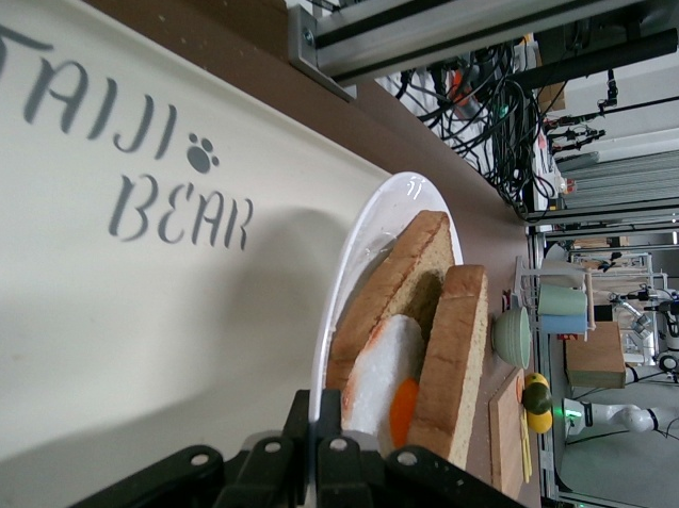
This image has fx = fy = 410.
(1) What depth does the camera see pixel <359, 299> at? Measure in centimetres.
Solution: 18.8cm
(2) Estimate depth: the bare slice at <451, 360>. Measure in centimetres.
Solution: 16.9cm
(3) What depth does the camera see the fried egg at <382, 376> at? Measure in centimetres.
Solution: 17.2cm
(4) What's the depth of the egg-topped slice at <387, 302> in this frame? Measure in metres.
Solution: 0.182m
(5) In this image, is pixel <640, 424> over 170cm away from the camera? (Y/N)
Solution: Y
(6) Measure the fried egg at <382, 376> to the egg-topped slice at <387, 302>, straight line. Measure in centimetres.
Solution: 3.1cm
